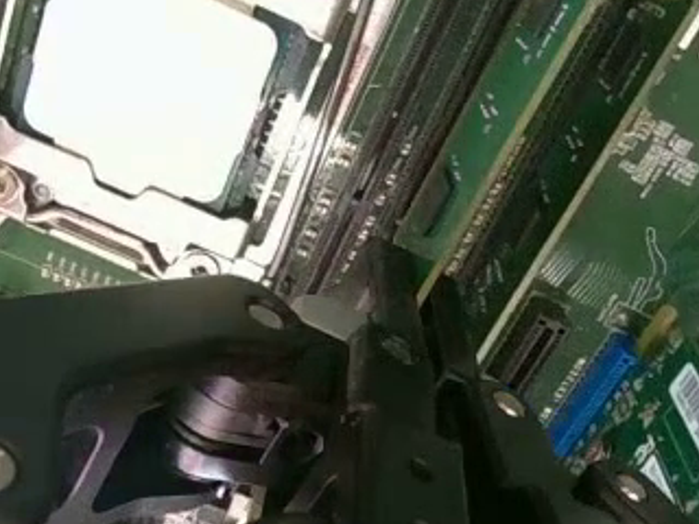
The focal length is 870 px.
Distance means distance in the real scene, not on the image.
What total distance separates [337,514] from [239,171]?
0.337 feet

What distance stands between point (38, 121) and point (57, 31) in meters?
0.019

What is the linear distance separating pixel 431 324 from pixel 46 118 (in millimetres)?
88

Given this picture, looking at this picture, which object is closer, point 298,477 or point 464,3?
point 298,477

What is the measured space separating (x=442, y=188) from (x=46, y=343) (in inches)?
3.88

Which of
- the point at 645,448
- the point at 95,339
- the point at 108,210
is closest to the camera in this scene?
the point at 95,339

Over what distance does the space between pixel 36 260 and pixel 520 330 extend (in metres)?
0.110

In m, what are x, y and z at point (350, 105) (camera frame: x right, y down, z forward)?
(0.000, -0.030, 0.174)

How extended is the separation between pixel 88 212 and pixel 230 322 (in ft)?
0.271

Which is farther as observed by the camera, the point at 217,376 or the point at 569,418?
the point at 569,418

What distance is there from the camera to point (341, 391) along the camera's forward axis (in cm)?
11.9

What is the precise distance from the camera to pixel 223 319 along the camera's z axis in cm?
11.5

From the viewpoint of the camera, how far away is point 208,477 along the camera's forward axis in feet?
0.356

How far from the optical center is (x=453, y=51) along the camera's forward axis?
6.66 inches

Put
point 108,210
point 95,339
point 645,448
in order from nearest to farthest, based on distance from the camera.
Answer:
point 95,339
point 645,448
point 108,210

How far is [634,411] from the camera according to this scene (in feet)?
0.569

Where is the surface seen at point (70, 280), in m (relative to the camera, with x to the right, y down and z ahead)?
(-0.064, 0.004, 0.198)

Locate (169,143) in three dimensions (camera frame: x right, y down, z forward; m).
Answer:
(-0.036, -0.024, 0.176)

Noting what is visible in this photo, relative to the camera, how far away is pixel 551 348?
0.192 metres

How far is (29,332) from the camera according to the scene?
3.60 inches

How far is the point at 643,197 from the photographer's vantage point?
18.0 centimetres

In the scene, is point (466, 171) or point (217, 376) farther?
point (466, 171)

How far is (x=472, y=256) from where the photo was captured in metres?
0.184
